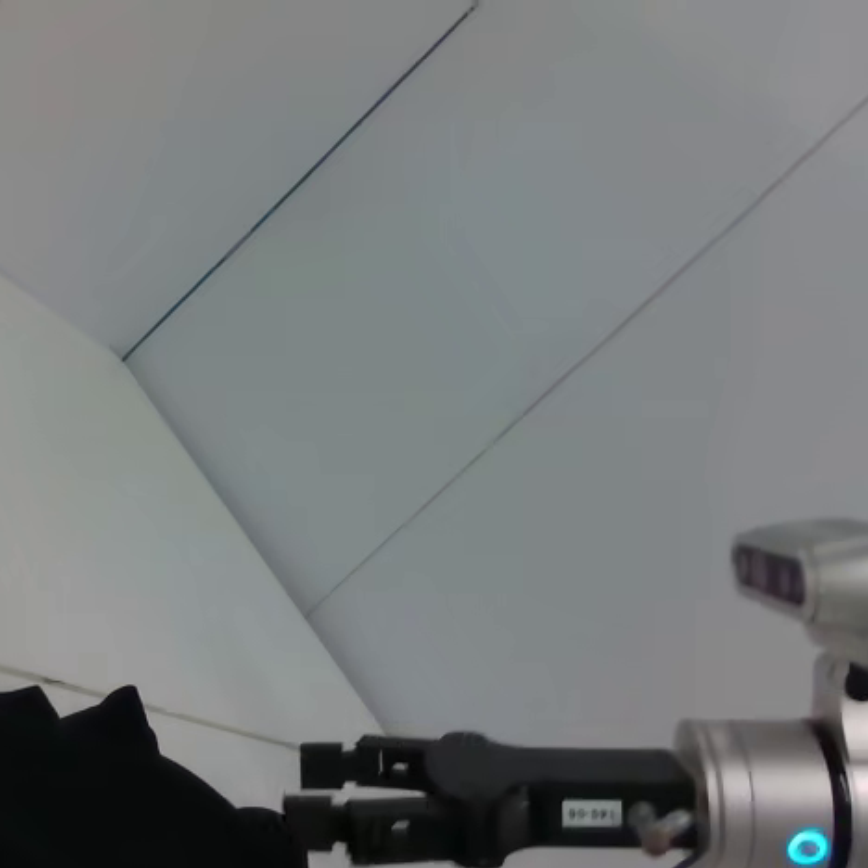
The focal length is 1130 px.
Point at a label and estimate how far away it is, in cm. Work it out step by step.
Position in the image: (579, 815)
Opposite edges: (562, 814), (622, 814)
Span in the image = 622 - 562 = 60 px
True span ~ 2.4 cm
Distance = focal length * true span / span in the image = 1130 * 2.4 / 60 = 45.2 cm
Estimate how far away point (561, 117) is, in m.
1.070
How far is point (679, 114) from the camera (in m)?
1.016
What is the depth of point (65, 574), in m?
0.677
